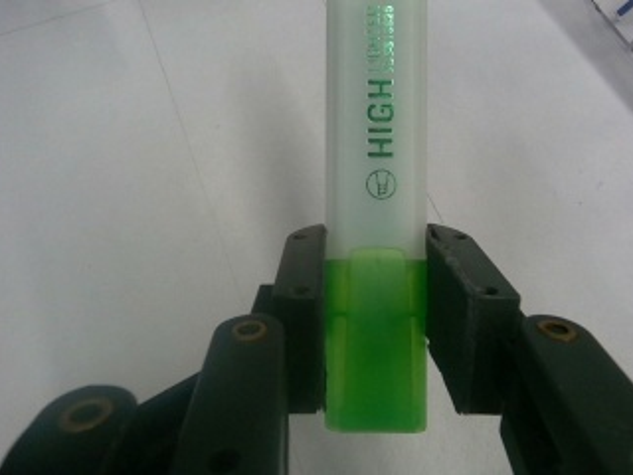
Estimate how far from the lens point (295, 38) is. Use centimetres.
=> 22.3
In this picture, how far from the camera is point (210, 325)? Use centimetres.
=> 17.6
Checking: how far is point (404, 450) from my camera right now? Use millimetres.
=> 157
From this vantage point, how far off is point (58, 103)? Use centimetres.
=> 21.6
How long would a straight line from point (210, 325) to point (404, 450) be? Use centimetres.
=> 8.9
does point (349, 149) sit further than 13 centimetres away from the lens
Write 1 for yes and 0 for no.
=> 0
